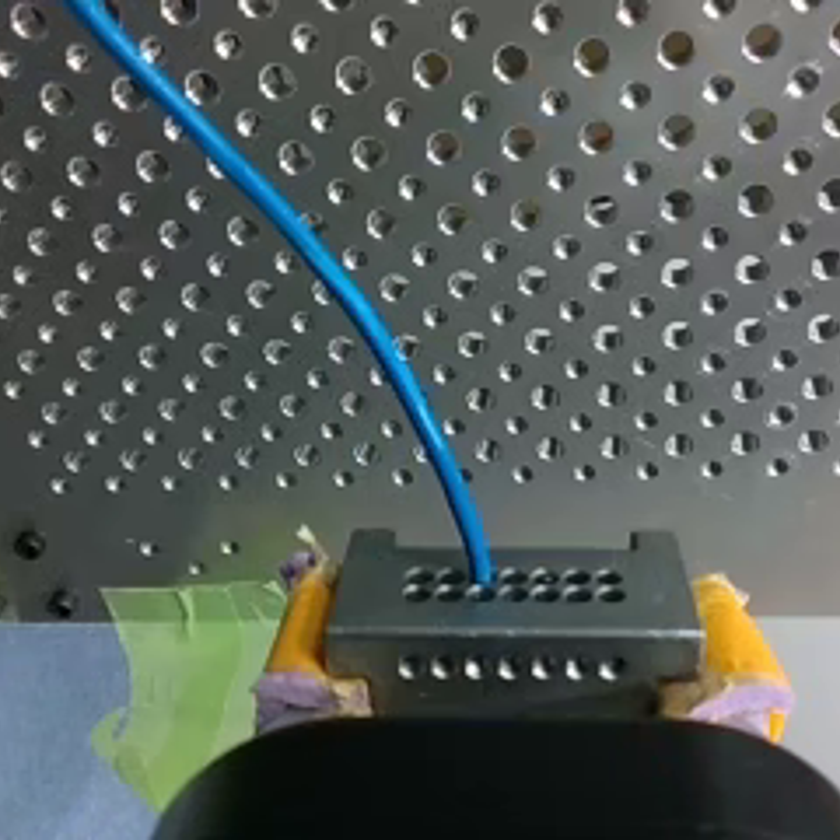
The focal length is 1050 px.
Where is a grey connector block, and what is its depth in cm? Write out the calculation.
Location: (554, 642)
Edges: (330, 624), (698, 624)
Span in the image = 698 − 330 = 368 px
Real span ≈ 4.3 cm
Depth = focal length × real span / span in the image = 1050 × 4.3 / 368 = 12.3 cm
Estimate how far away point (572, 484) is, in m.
0.341
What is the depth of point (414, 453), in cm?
34.0
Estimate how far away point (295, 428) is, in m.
0.338
